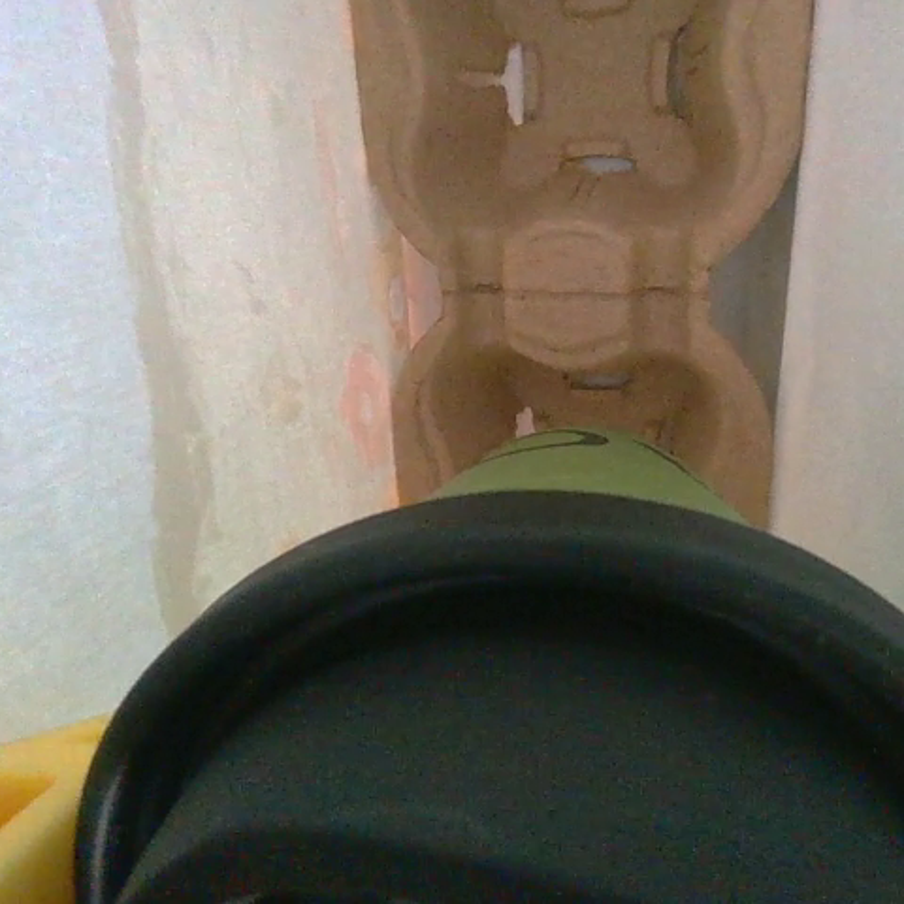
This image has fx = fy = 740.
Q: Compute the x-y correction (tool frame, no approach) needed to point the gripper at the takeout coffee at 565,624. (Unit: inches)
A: right 0.1; up 1.3
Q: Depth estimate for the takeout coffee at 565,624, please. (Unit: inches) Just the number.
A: 2.4
